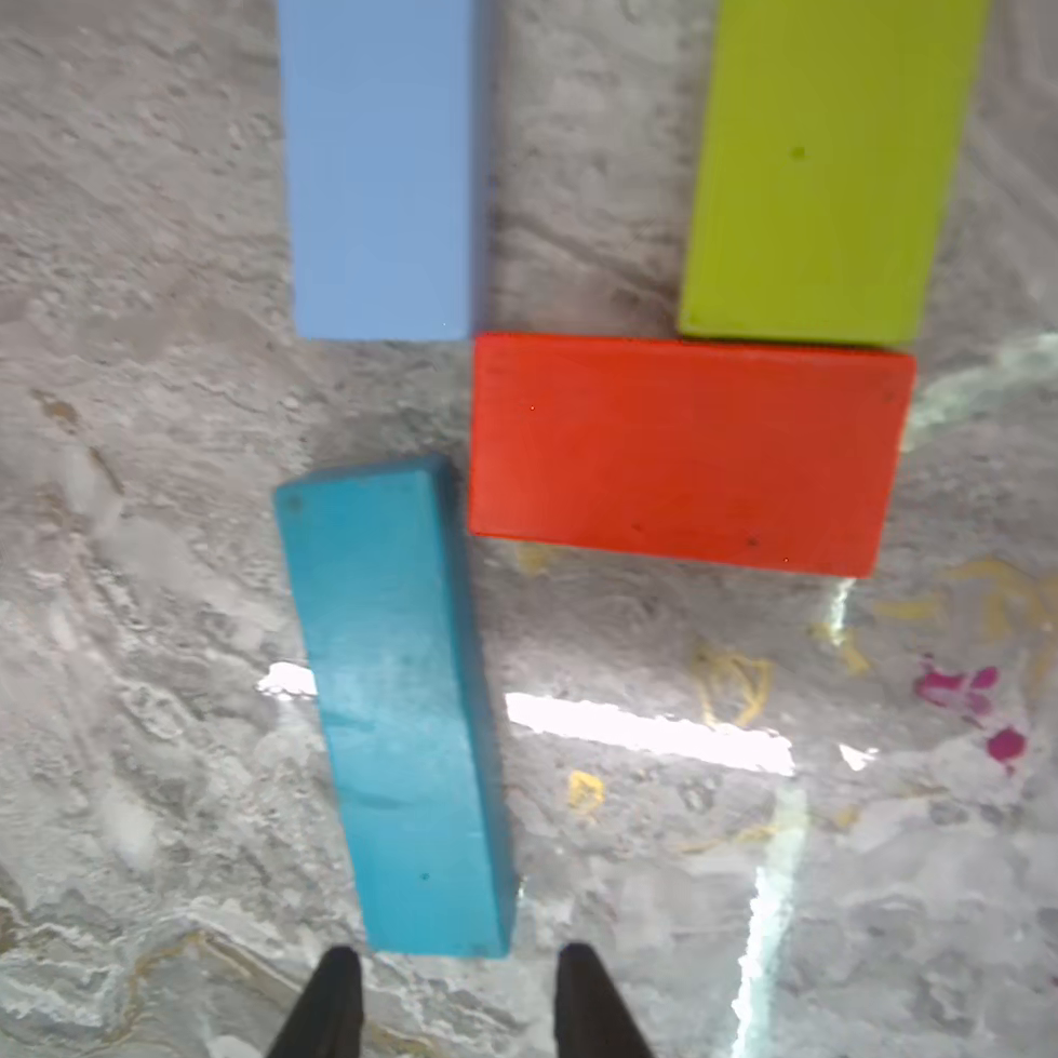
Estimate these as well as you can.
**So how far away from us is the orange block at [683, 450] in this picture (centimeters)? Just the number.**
10.6

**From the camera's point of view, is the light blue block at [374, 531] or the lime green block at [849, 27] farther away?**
light blue block

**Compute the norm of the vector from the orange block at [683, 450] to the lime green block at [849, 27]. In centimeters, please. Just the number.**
5.0

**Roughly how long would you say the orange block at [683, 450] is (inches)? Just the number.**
2.3

